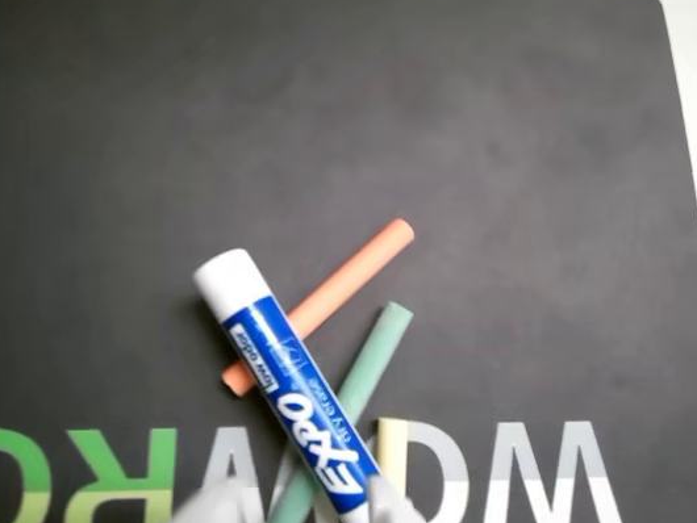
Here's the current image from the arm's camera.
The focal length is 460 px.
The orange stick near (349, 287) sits 15.3 cm from the camera.
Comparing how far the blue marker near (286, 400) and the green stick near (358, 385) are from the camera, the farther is the green stick.
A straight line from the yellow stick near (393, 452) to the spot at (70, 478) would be 10.3 cm long.
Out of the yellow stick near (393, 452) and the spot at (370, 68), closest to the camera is the yellow stick near (393, 452).
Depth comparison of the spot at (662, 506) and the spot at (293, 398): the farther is the spot at (662, 506).
